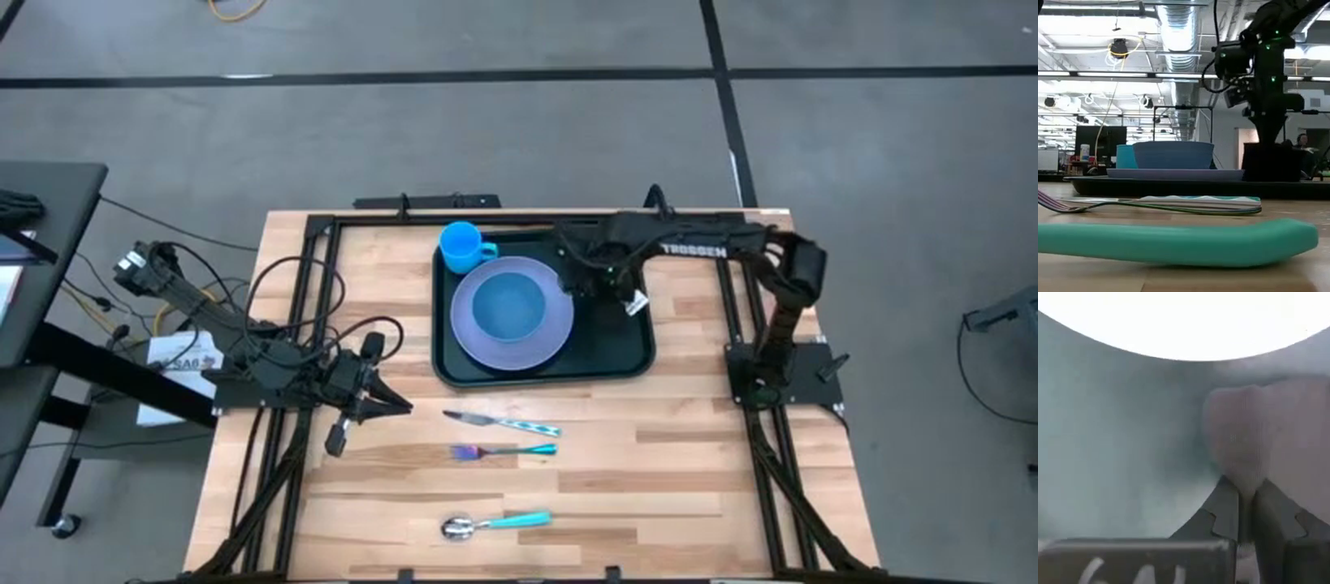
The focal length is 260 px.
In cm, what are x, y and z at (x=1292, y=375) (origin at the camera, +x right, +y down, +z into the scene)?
(7.0, -4.1, 16.4)

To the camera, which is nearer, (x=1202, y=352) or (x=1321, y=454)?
(x=1202, y=352)

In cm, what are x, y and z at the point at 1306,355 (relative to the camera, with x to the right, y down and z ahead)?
(7.9, -5.3, 16.0)

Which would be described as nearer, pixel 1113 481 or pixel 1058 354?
pixel 1058 354

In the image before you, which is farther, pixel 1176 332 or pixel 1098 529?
pixel 1098 529

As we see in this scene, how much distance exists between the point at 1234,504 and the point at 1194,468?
4.28 inches

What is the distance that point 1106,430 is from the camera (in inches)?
7.00

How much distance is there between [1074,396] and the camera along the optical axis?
171 millimetres

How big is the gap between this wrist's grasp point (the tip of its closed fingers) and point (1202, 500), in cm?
9.0

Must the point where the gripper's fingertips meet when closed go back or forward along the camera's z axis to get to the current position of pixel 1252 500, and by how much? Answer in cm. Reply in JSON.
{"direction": "back", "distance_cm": 2.0}

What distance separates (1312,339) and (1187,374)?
0.082 metres

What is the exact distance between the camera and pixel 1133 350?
127 mm

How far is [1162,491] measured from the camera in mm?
190

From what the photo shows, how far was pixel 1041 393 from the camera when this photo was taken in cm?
17.1

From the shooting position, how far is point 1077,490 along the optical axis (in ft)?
0.622

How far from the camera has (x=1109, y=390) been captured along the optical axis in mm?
170

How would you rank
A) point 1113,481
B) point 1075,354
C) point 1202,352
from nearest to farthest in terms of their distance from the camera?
point 1202,352 → point 1075,354 → point 1113,481

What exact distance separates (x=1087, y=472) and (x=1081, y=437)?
2.4cm

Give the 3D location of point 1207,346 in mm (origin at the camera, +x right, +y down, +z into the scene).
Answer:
(12, -45, 131)

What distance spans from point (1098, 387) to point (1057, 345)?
3.2 centimetres

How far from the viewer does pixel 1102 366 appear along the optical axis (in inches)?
6.53

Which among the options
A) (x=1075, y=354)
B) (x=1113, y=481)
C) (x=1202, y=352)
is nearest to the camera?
(x=1202, y=352)

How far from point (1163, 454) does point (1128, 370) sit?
0.058m

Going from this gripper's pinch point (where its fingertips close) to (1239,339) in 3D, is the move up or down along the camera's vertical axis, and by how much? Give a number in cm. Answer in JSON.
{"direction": "up", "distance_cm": 6.9}

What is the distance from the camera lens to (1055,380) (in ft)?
0.553

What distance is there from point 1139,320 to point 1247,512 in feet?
0.342

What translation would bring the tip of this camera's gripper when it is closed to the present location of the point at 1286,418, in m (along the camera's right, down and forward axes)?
(0.041, -0.032, 0.056)
